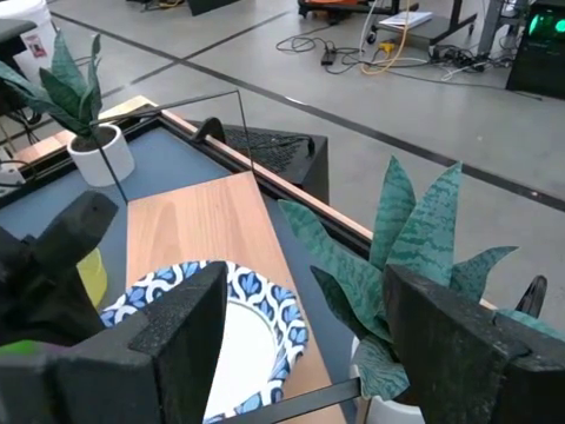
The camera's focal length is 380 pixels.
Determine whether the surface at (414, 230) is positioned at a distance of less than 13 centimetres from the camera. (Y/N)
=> N.
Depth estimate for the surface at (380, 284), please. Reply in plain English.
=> Close to 32 centimetres.
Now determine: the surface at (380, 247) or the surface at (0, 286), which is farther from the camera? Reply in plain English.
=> the surface at (380, 247)
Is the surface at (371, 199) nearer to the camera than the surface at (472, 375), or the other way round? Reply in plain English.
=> The surface at (472, 375) is nearer the lens.
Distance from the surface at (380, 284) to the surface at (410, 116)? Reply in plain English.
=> 227 centimetres
